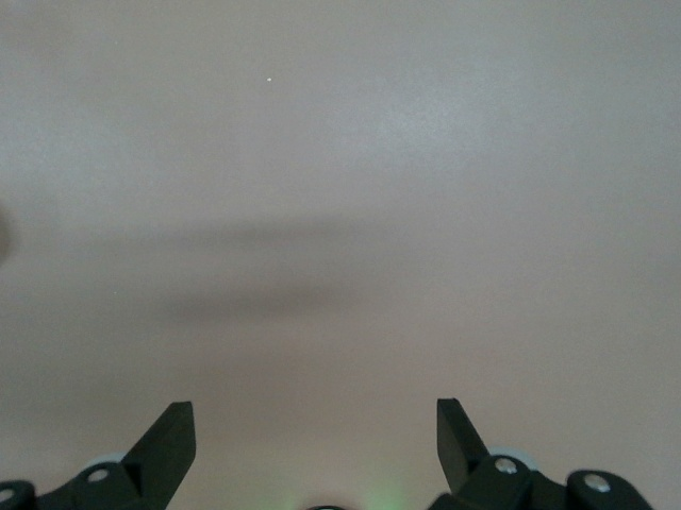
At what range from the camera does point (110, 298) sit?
630 mm

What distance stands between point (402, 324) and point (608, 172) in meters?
0.357

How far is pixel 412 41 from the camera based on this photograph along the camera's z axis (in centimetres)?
53.6

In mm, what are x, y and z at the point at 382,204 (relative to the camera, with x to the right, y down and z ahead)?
(56, -74, 584)

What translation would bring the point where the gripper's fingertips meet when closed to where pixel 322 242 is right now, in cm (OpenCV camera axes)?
(-1.9, -8.0, 43.5)

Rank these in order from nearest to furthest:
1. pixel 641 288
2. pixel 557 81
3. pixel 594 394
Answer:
pixel 557 81
pixel 641 288
pixel 594 394

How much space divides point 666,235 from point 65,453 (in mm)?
1008

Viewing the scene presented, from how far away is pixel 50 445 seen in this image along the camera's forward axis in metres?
0.692

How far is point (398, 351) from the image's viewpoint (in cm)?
63.3

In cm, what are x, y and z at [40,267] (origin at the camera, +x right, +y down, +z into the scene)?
(-46.1, 1.6, 62.2)

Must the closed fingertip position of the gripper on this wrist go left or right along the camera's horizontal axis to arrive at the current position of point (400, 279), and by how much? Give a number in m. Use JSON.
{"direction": "right", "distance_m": 0.095}

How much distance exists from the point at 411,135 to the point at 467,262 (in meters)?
0.200

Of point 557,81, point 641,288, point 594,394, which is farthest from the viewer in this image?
point 594,394

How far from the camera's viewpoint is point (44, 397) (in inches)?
26.43

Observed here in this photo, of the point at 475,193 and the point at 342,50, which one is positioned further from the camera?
the point at 475,193

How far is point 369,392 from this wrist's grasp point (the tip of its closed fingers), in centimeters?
51.3

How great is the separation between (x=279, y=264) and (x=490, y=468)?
0.524m

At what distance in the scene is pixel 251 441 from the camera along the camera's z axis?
0.675m

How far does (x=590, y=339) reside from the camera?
618mm

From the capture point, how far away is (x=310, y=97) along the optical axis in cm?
55.6

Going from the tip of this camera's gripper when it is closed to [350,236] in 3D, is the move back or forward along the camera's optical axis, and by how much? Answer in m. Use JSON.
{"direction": "forward", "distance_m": 0.432}

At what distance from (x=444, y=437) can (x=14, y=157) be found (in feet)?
2.317

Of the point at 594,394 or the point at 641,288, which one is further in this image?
the point at 594,394

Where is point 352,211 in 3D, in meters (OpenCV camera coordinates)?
(0.014, -0.064, 0.588)

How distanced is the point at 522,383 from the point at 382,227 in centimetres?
33.0

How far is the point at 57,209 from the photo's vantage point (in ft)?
1.973

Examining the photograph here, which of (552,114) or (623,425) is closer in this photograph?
(552,114)
